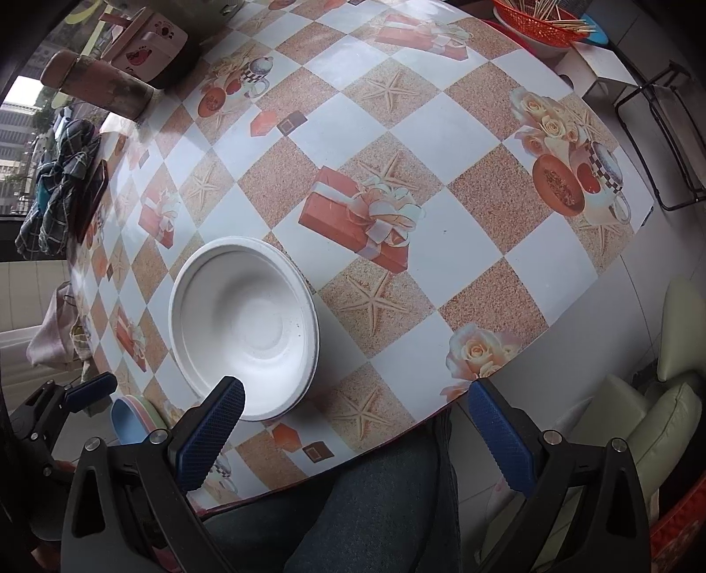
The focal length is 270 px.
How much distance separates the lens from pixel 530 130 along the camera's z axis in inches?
5.97

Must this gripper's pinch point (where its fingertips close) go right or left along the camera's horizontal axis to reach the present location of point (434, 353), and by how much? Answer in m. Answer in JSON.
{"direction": "right", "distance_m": 0.058}

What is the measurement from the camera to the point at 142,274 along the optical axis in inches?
10.36

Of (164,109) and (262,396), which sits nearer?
(262,396)

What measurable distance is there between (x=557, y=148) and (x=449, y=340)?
0.18 metres

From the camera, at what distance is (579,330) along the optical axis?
599 mm

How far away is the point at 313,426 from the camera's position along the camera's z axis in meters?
0.22

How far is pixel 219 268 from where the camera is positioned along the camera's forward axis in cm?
19.1

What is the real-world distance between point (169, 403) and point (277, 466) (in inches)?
6.56

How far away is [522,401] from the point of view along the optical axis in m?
0.66

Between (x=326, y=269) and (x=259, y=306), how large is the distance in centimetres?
6.4

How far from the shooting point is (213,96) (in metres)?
0.22

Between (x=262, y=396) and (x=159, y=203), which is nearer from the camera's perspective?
(x=262, y=396)

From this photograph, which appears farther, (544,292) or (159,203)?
(159,203)

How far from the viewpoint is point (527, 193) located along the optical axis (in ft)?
0.53

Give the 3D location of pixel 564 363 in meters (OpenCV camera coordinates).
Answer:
(0.626, 0.186, 0.617)

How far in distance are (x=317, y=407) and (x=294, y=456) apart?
0.220 ft

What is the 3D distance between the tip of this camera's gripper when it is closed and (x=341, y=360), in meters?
0.08

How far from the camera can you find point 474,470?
72.2cm

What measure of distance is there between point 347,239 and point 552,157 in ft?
0.60

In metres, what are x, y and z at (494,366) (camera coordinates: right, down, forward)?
(0.105, 0.049, 0.179)

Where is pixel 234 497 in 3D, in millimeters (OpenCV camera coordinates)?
(-156, 256, 260)

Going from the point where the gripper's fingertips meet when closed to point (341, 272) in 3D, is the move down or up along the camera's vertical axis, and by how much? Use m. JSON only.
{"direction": "up", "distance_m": 0.058}

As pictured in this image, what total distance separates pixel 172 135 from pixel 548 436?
42.5cm

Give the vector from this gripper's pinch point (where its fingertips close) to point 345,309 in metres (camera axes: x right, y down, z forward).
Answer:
(-0.007, -0.030, 0.076)
